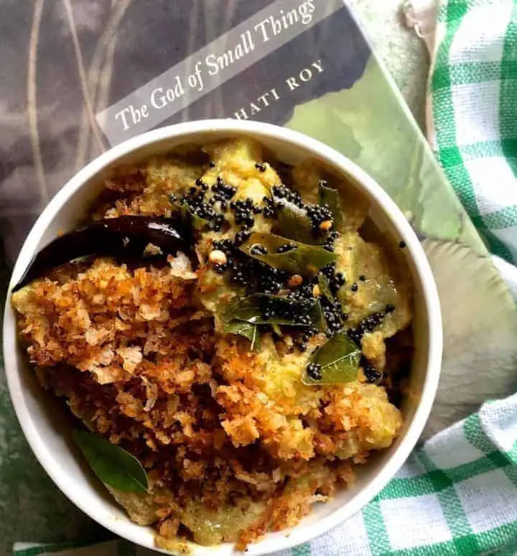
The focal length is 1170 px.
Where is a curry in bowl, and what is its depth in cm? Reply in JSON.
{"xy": [221, 339], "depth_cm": 32.8}
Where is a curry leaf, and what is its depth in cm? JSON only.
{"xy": [290, 257], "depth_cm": 33.2}
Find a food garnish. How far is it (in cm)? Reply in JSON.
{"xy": [110, 242], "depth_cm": 33.7}
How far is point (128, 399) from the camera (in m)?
0.33
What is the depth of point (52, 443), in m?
0.35
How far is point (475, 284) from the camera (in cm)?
39.9
